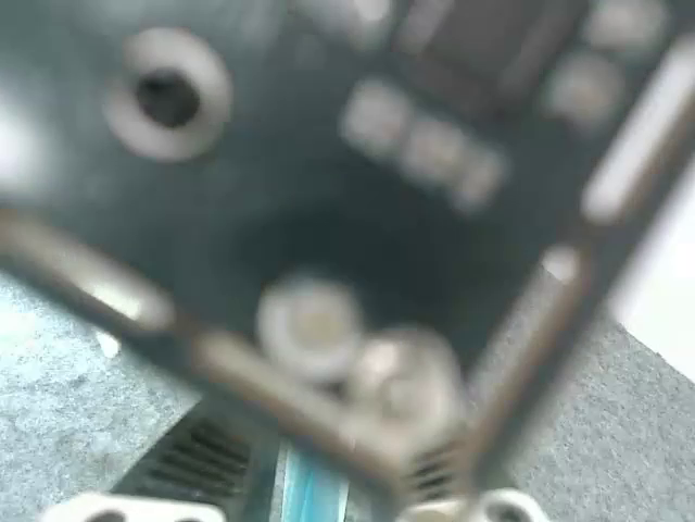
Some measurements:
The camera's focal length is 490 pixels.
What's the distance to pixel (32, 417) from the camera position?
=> ~27.9 centimeters
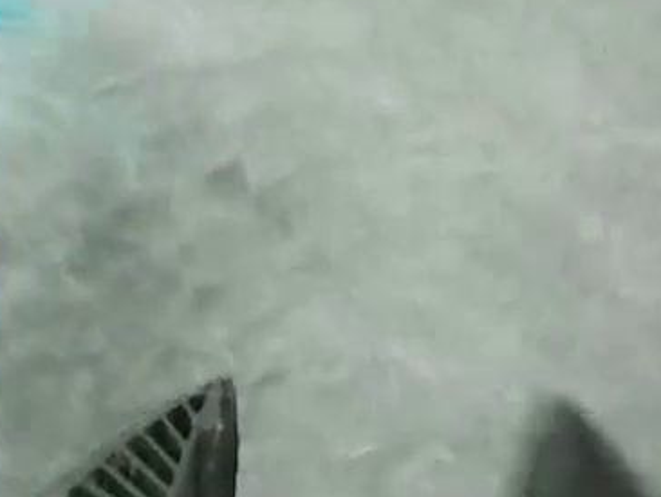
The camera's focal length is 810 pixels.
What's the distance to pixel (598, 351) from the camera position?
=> ~30.4 centimeters
